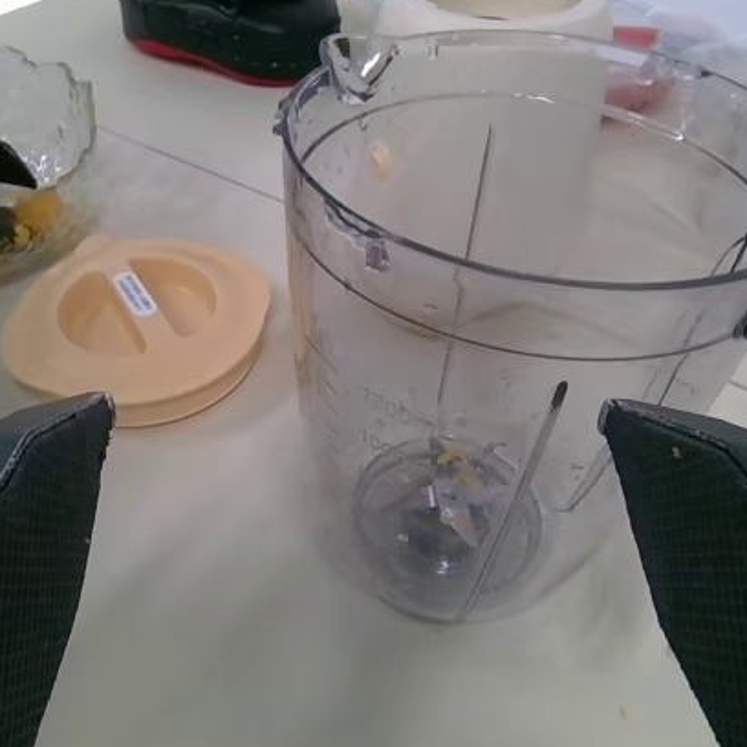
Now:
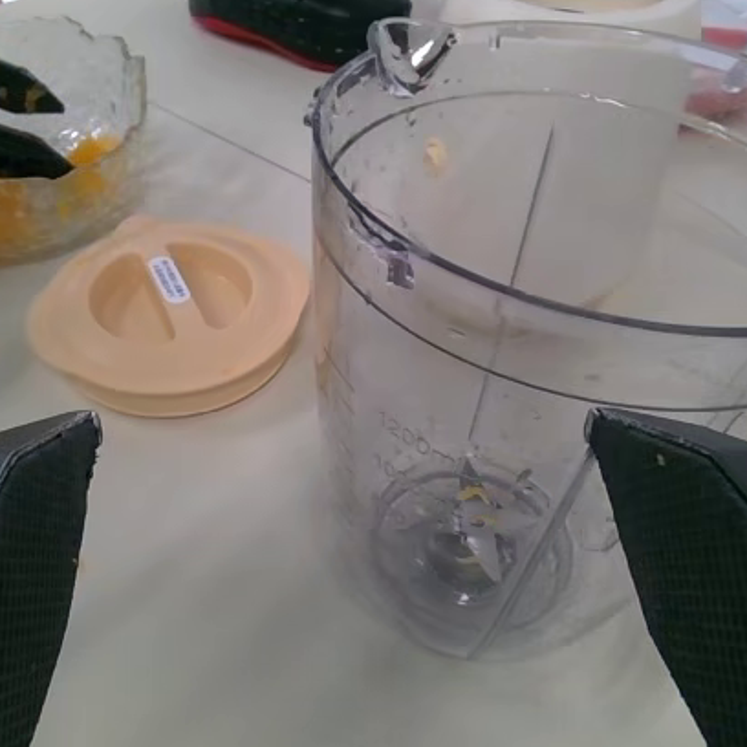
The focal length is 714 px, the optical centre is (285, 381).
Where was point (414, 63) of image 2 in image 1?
[363, 73]
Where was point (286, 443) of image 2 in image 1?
[263, 441]
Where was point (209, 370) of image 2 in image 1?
[182, 377]
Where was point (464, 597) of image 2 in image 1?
[444, 566]
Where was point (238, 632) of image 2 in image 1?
[236, 621]
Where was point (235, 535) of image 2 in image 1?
[223, 531]
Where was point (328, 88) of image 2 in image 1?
[291, 100]
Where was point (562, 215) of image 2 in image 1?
[506, 204]
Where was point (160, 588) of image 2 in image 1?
[156, 587]
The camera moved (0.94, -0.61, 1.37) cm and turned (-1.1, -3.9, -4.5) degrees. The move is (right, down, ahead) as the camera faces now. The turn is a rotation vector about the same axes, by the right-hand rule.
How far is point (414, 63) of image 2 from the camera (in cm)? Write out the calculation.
In image 1: (363, 73)
Lens distortion: small
Corrected for the turn = (363, 73) rotated by (1.1, 3.9, 4.5) degrees = (439, 62)
Shift in x = 439 − 414 = 25 px
Pixels from centre = 439 − 285 = 154 px
Depth = (focal length × move right − pixels from centre × move ahead) / shift = (714 × 0.94 − 154 × 1.37) / 25 = (671.16 − 210.98) / 25 = 460.18 / 25 = 18.4 cm
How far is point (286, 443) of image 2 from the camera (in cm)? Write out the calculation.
In image 1: (263, 441)
Lens distortion: small
Corrected for the turn = (263, 441) rotated by (1.1, 3.9, 4.5) degrees = (307, 427)
Shift in x = 307 − 286 = 21 px
Pixels from centre = 307 − 285 = 22 px
Depth = (focal length × move right − pixels from centre × move ahead) / shift = (714 × 0.94 − 22 × 1.37) / 21 = (671.16 − 30.14) / 21 = 641.02 / 21 = 30.5 cm
